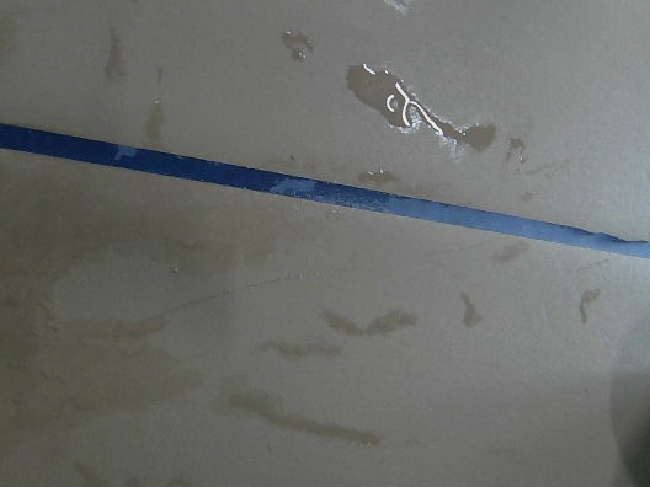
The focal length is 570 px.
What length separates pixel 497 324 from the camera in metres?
0.284

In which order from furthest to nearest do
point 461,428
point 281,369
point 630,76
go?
point 630,76 → point 461,428 → point 281,369

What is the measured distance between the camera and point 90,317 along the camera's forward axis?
0.229m

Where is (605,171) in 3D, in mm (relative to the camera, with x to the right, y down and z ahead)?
(155, -40, 318)

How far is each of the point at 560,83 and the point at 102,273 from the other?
0.843 feet

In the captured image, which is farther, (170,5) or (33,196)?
(170,5)

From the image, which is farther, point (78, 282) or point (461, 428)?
point (461, 428)

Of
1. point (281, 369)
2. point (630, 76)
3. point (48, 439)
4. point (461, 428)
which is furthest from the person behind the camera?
point (630, 76)

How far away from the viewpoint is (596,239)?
1.016ft

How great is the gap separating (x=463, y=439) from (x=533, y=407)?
0.138 ft

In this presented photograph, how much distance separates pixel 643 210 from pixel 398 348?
0.170 meters

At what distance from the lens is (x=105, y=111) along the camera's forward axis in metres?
0.242

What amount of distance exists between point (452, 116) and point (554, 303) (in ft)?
0.361

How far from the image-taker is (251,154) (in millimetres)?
258

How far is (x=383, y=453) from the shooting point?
0.258m

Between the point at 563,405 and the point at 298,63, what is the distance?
0.215 m

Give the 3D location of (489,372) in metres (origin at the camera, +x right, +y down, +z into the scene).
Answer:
(0.080, 0.063, 0.279)

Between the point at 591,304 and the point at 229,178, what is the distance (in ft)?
0.655

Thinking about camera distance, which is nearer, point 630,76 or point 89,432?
point 89,432

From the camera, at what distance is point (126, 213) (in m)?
0.239

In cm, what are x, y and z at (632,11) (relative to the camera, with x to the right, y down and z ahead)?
(18.3, -13.9, 34.1)

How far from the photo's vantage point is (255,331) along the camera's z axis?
248 millimetres

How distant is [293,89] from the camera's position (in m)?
0.268
